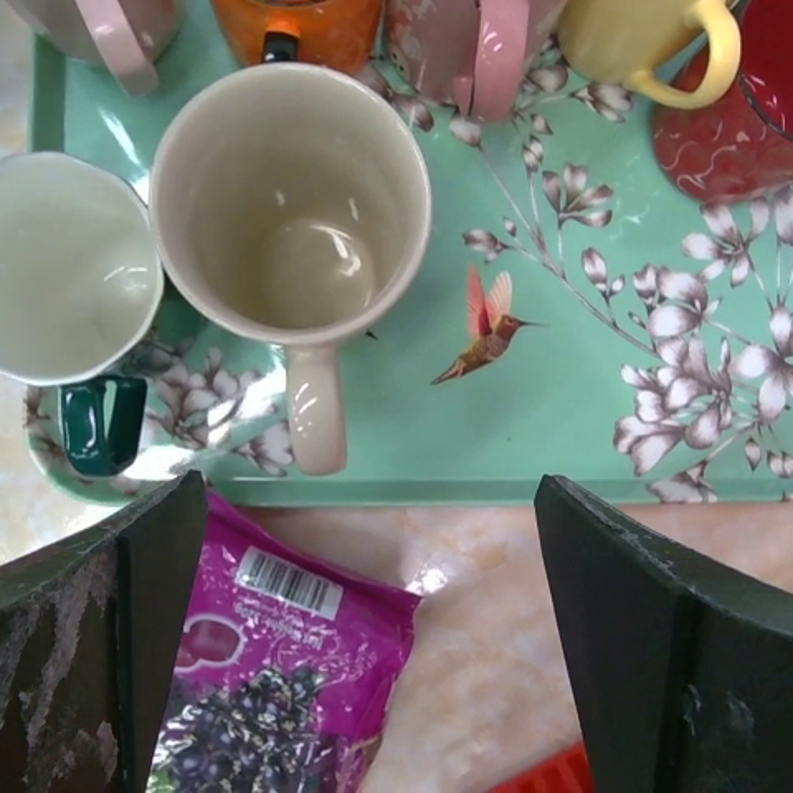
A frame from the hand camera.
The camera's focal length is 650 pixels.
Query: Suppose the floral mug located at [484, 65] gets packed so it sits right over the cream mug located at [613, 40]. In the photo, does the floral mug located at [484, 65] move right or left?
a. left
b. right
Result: b
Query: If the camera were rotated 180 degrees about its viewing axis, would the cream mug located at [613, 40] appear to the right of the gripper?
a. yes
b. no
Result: b
